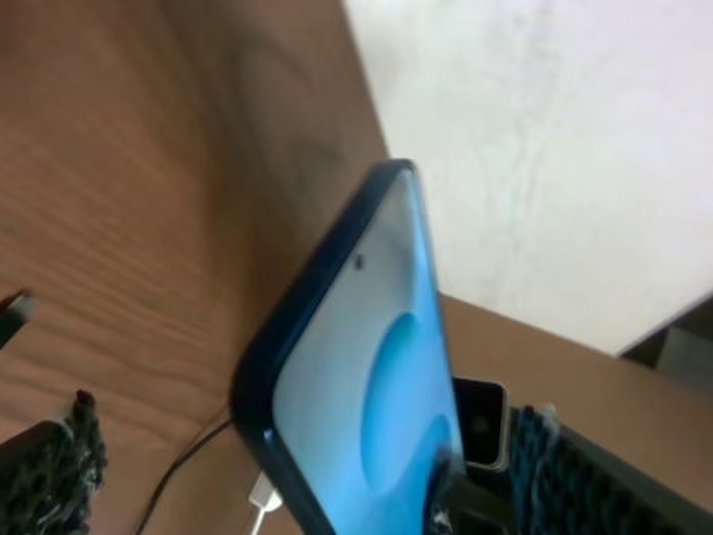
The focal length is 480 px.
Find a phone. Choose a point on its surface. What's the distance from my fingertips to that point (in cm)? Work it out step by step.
Where the fingertips would meet: pixel (309, 439), depth ≈ 9.5 cm
Phone: pixel (480, 394), depth ≈ 24.2 cm
Ahead = object depth − fingertip depth = 24.2 − 9.5 = 14.7 cm
Right of the fingertips ≈ 8.5 cm
Down from the fingertips ≈ 3.0 cm
Distance = √(ahead² + right² + down²) = √(14.7² + 8.5² + 3.0²) = 17.2 cm
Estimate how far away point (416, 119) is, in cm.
46.0
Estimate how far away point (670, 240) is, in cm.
45.5
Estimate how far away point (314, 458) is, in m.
0.086
